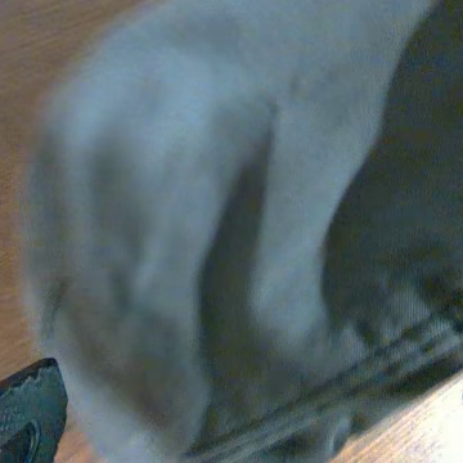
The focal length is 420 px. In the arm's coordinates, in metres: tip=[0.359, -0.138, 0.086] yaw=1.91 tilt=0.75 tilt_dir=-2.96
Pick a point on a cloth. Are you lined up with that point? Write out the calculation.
Cloth: pixel (340, 174)
Going straight down, the gripper lands at: (235, 367)
Gap right in the picture ≈ 0.050 m
Gap up in the picture ≈ 0.095 m
Picture right, in the arm's axes = (cos(yaw), sin(yaw)) = (cos(1.91), sin(1.91)) = (-0.333, 0.943)
Picture up, in the arm's axes = (-sin(yaw), cos(yaw)) = (-0.943, -0.333)
Move = gap right × picture right + gap up × picture up = 0.050 × (-0.333, 0.943) + 0.095 × (-0.943, -0.333) = (-0.106, 0.016) m
New position = tip + move = (0.359, -0.138) + (-0.106, 0.016) = (0.253, -0.122) m
Length of the move = √((-0.106)² + 0.016²) = 0.107 m
Lined up (within 0.02 m)? 0.107 ≥ 0.02, so no
